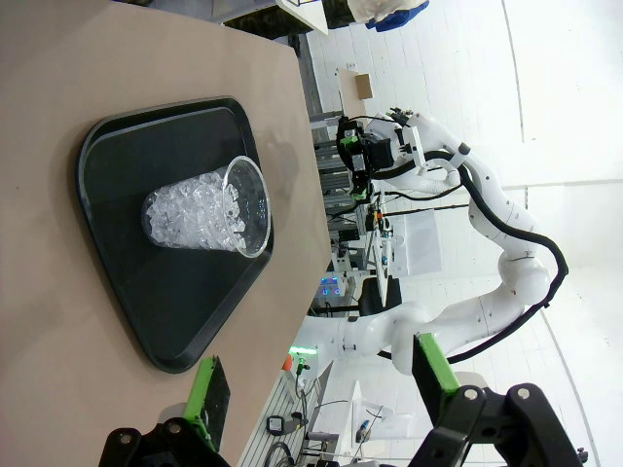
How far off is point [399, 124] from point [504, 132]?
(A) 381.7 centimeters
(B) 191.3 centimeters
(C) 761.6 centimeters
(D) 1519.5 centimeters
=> (A) 381.7 centimeters
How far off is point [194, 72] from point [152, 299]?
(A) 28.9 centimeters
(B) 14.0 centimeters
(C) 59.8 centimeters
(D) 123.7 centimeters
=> (A) 28.9 centimeters
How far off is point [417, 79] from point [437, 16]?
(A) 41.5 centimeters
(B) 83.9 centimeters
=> (B) 83.9 centimeters
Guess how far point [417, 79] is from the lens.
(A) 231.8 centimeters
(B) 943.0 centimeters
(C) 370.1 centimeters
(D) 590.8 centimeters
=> (C) 370.1 centimeters
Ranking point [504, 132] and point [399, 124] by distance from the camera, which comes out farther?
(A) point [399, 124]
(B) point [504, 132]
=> (B) point [504, 132]
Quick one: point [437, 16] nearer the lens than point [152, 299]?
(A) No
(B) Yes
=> (A) No
